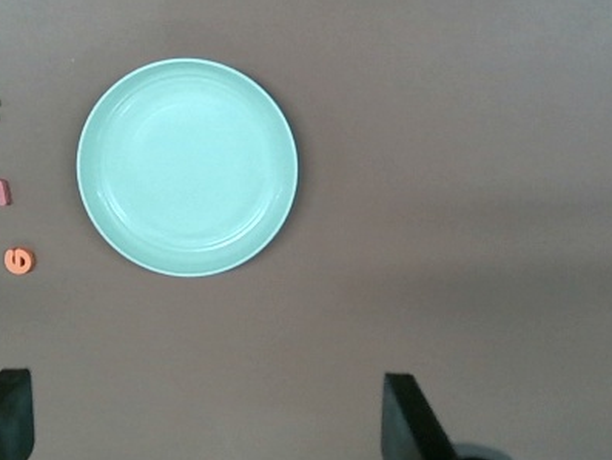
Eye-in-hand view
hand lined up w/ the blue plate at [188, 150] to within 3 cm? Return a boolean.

false

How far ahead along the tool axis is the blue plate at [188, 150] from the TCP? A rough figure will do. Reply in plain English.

Depth-wise, along the approach, the blue plate at [188, 150] lies in front of the fingers by 0.39 m.

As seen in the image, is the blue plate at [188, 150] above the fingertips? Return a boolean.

True.

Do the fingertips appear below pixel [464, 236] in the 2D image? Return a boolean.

True.

